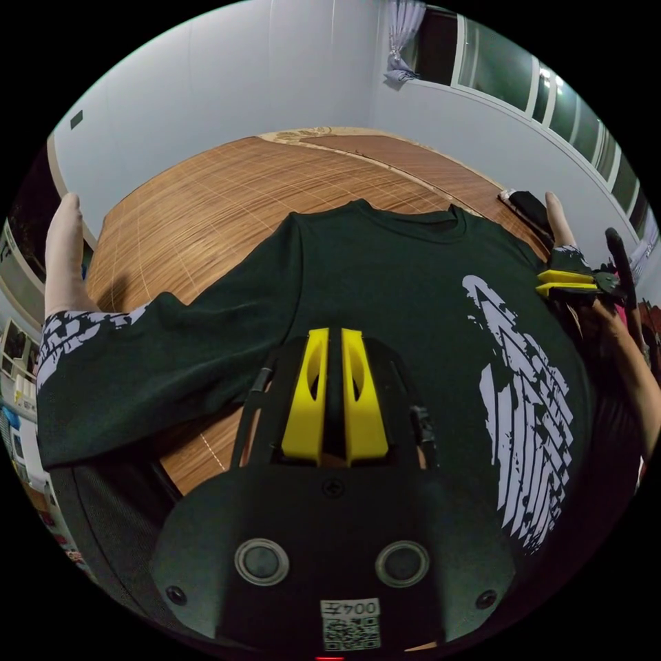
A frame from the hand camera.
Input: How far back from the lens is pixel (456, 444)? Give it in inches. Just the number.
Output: 6.0
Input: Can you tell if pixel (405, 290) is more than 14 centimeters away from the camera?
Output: Yes.
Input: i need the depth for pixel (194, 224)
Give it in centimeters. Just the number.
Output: 28.2
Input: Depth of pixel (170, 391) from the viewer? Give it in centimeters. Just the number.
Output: 10.6
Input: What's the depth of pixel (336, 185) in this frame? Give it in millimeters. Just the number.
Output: 345
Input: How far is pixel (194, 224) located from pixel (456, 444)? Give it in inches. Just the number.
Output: 20.7
